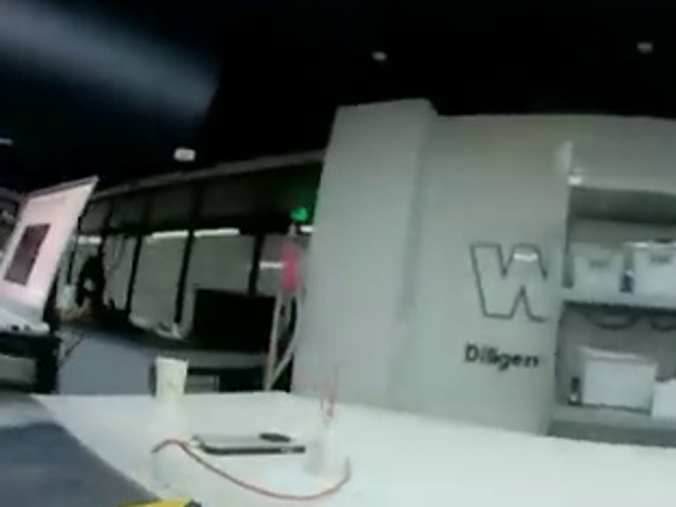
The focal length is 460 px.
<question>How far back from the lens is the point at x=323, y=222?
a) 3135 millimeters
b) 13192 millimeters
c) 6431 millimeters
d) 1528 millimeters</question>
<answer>a</answer>
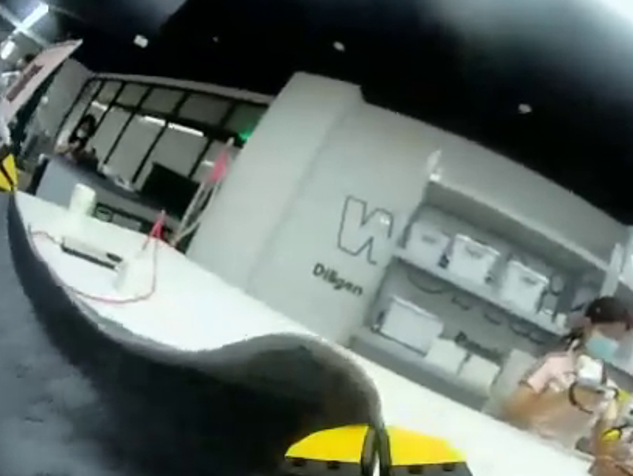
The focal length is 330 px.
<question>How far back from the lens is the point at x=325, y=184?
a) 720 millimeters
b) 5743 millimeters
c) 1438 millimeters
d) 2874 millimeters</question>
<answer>d</answer>
